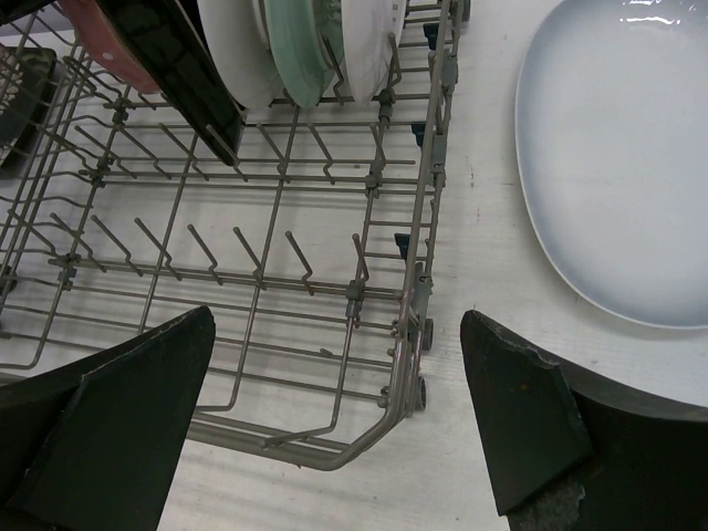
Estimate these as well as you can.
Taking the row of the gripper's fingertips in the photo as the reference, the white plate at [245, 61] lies above it.
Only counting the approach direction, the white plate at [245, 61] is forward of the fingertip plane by 9.7 in.
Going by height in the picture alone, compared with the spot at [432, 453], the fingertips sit higher.
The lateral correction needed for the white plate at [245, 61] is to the left.
